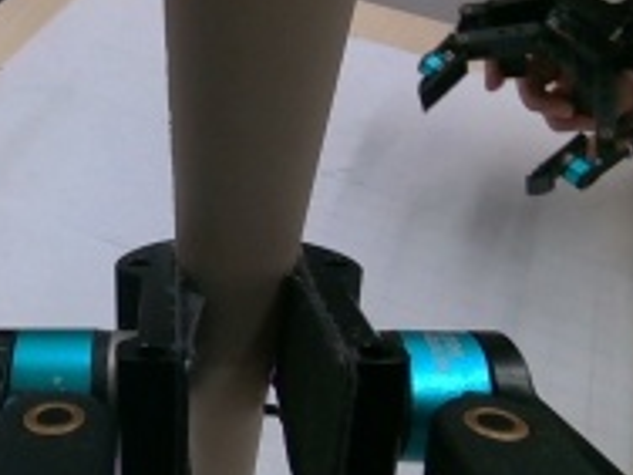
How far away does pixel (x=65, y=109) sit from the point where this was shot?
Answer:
56.5 cm
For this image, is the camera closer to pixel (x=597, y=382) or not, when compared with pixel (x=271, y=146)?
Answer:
Nope
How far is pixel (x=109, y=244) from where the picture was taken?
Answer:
47.9 cm
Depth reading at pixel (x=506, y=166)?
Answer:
62.3 cm
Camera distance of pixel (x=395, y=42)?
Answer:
73.3 cm
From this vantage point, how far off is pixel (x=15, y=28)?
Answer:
64.5 cm
